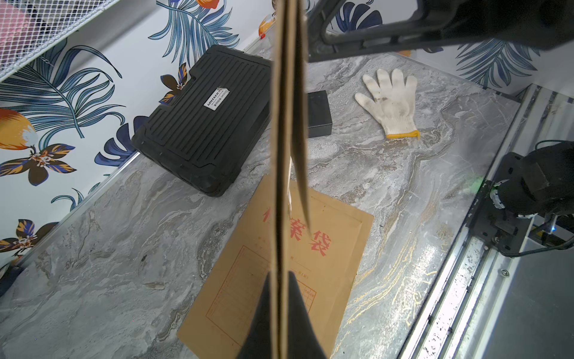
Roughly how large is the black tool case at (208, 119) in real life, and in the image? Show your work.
Actual span: about 34.9 cm
Opposite edges: (173, 173), (251, 55)
Apparent span = sqrt((251 - 173)^2 + (173 - 55)^2) = 141 px
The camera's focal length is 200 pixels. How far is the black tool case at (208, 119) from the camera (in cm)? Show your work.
Distance from the camera = focal length * actual span / apparent span = 200 * 34.9 / 141 = 49.5 cm
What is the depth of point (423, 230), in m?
0.392
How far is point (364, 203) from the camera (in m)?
0.428
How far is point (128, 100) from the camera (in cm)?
50.3
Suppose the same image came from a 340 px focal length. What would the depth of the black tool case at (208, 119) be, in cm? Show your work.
Distance from the camera = focal length * actual span / apparent span = 340 * 34.9 / 141 = 84.2 cm
